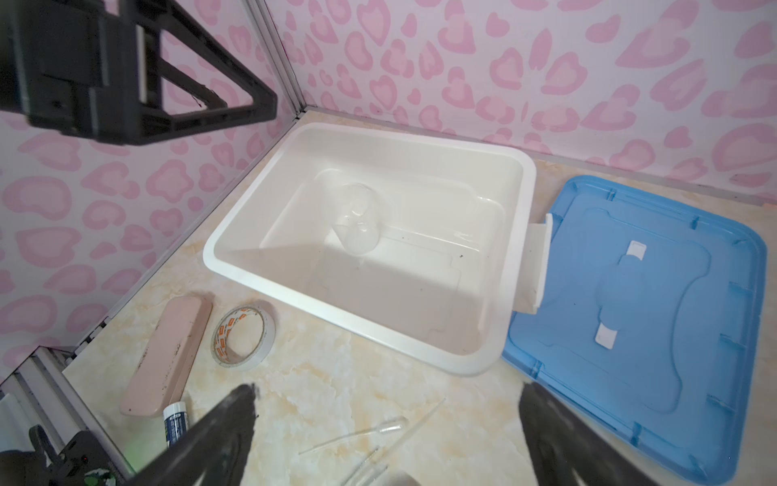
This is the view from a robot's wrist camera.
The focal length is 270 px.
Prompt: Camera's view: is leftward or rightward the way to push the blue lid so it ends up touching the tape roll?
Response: Leftward.

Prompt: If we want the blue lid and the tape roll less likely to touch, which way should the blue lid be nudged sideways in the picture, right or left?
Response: Right.

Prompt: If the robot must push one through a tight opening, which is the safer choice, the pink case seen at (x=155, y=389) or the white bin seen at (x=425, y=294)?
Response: The pink case.

